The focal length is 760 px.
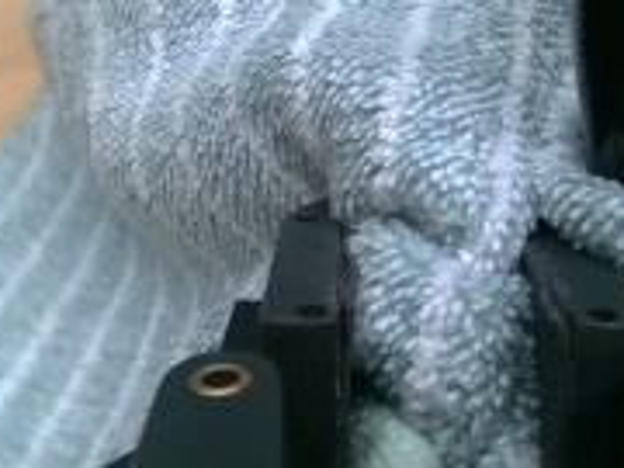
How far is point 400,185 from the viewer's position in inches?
3.59

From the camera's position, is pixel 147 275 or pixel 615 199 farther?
pixel 147 275

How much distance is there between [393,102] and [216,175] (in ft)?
0.107

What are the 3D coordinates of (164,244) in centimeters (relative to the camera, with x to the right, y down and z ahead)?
(-2.6, 0.2, 13.8)

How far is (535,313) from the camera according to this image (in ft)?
0.287

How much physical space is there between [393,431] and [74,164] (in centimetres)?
12.2

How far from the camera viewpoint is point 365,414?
8.6 centimetres

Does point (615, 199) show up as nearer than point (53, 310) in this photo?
Yes

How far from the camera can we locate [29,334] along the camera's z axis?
152 mm

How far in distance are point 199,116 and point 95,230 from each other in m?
0.062

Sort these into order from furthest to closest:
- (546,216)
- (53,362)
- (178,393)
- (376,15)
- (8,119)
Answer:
(8,119) > (53,362) > (376,15) > (546,216) > (178,393)

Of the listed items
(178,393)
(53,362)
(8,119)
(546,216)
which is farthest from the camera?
(8,119)

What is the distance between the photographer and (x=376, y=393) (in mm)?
86

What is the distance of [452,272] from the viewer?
0.088 metres

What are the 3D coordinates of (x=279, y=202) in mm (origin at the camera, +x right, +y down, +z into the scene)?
(-5, -4, 108)

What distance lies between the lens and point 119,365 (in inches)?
5.58

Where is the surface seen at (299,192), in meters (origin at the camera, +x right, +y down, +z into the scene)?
(-0.002, -0.006, 0.105)

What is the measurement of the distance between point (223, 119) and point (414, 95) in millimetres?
31

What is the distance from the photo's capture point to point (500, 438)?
0.085 metres

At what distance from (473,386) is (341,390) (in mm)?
16

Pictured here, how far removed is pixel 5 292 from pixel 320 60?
0.322 feet

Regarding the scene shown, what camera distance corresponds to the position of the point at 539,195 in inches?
3.65

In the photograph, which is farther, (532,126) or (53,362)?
(53,362)
